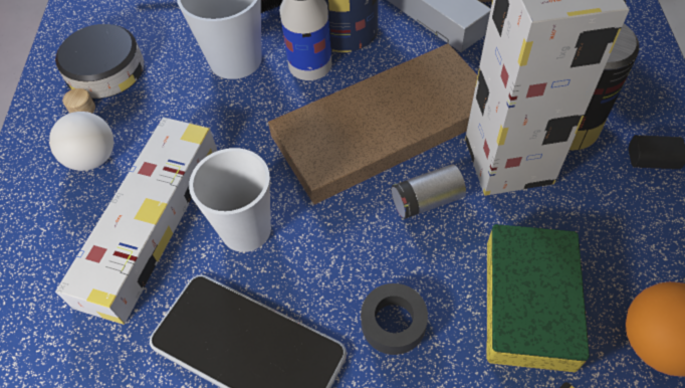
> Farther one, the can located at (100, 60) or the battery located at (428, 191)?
The can is deeper.
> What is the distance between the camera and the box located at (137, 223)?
It's roughly 0.548 m from the lens.
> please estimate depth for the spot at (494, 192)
0.590 m, roughly.
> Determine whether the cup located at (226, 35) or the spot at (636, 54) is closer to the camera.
Looks like the spot at (636, 54).
